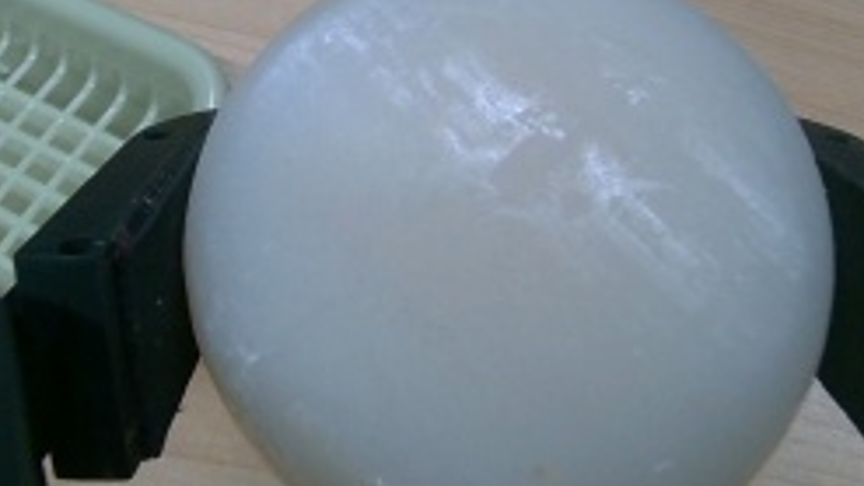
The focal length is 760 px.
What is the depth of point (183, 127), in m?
0.09
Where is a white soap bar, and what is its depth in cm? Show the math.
Location: (508, 222)
Endpoints: (187, 248), (830, 248)
Span in pixels = 830 − 187 = 643 px
Actual span ≈ 6.2 cm
Distance from the camera = focal length × actual span / span in pixels = 760 × 6.2 / 643 = 7.3 cm
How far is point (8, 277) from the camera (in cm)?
16.1
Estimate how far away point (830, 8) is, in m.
0.21
